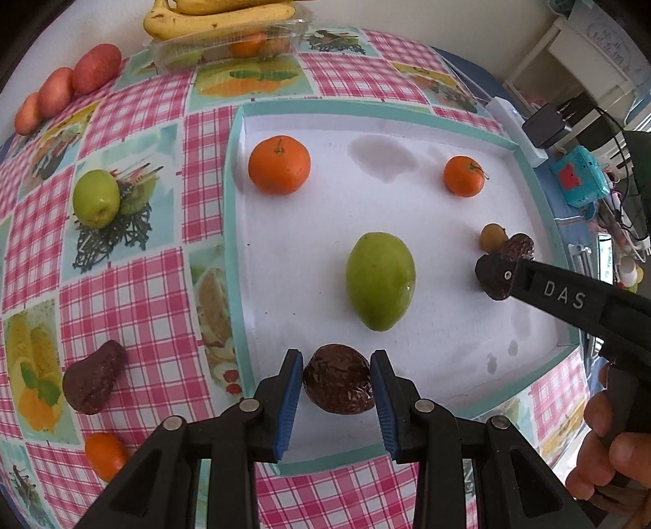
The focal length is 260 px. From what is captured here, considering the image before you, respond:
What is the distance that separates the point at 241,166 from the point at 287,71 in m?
0.14

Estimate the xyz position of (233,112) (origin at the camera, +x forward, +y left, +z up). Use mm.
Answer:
(183, 79, 131)

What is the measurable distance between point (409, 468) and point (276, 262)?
0.16 metres

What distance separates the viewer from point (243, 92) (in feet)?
0.63

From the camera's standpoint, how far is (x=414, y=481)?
12.3cm

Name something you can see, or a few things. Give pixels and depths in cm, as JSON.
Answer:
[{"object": "dark date", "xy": [337, 378], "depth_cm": 11.2}, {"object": "white tray", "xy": [233, 228], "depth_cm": 13.5}, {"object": "green fruit", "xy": [380, 280], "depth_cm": 12.7}]

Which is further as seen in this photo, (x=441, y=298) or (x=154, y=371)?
(x=441, y=298)

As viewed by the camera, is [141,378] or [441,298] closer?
[141,378]

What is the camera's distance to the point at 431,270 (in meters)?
0.17

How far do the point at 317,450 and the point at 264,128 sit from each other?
0.23 metres

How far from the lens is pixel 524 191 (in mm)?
221

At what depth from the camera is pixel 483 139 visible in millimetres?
212

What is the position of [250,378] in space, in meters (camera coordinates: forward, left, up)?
(0.112, 0.037, -0.054)

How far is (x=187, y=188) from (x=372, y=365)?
165mm

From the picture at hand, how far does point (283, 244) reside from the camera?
0.517ft

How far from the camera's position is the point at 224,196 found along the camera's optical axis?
131 millimetres

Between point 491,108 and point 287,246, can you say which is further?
point 491,108

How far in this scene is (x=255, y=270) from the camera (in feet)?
0.49
